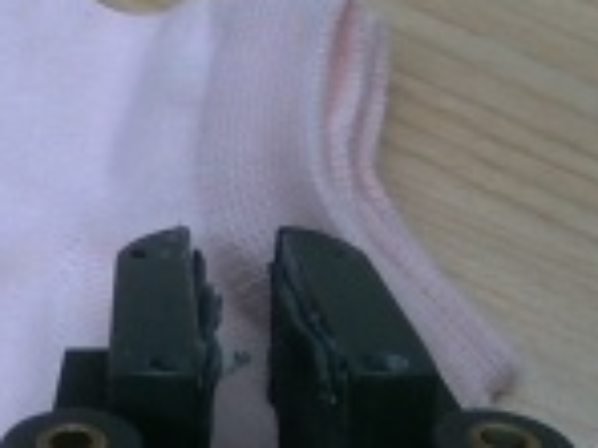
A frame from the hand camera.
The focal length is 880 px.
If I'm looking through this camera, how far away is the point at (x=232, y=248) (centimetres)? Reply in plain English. Along the camera's viewing axis, the point at (x=232, y=248) is 9.6 cm out.
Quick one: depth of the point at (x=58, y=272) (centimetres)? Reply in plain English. The camera is separated from the point at (x=58, y=272) by 9.9 cm.
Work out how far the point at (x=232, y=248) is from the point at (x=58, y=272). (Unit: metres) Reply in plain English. The direct distance between the point at (x=232, y=248) and the point at (x=58, y=272) works out to 0.021 m.
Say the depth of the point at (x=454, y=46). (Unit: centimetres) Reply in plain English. Seen from the camera, the point at (x=454, y=46) lies at a depth of 14.0 cm.
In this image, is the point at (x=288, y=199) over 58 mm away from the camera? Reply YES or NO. YES
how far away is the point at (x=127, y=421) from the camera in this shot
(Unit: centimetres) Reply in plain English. The z-distance from the camera to the point at (x=127, y=421) is 7.0 cm.
